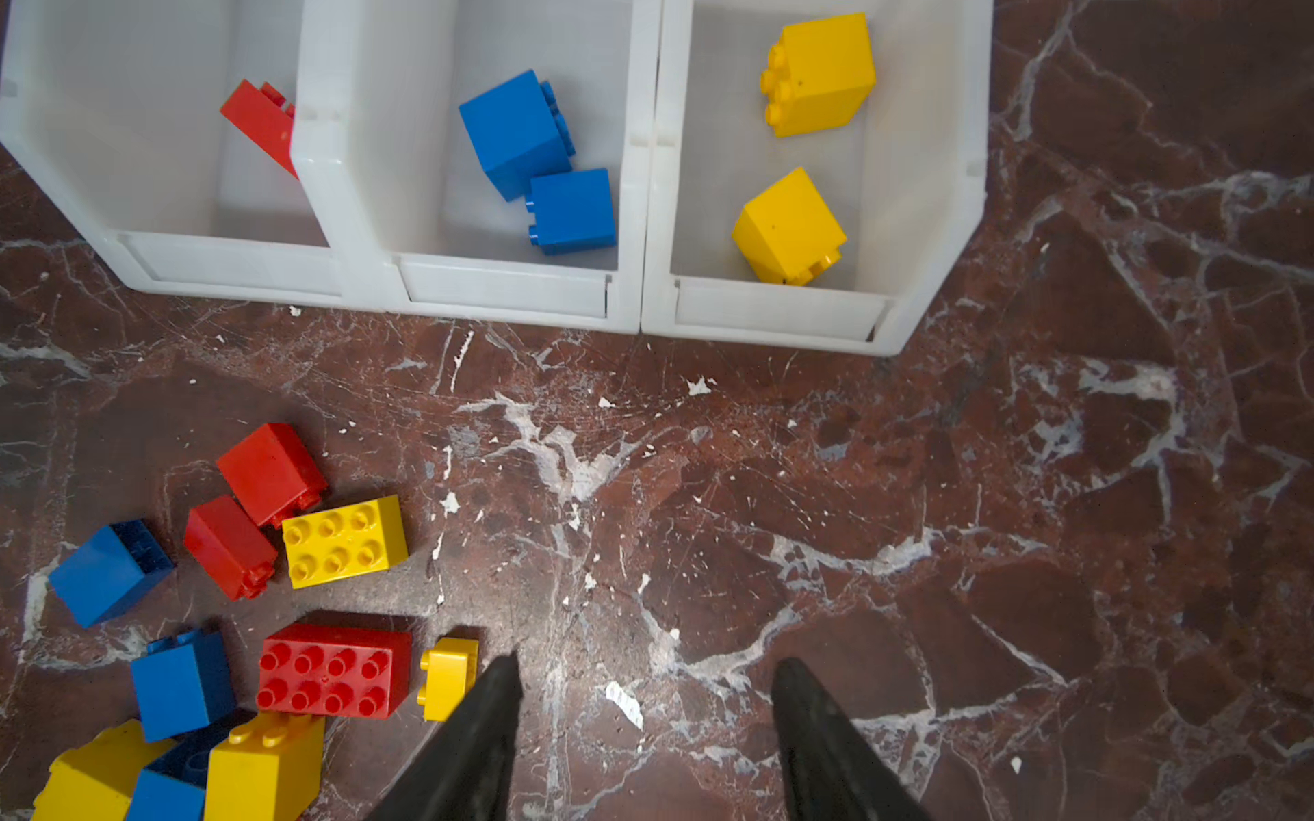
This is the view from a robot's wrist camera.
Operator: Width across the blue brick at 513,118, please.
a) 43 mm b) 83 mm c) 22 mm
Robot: a
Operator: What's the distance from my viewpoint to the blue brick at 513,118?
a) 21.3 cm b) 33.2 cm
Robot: a
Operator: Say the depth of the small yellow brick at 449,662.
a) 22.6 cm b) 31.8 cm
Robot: a
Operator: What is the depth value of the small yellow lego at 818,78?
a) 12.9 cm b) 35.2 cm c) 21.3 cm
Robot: c
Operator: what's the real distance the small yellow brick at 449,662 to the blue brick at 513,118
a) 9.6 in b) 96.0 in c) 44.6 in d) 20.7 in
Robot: a
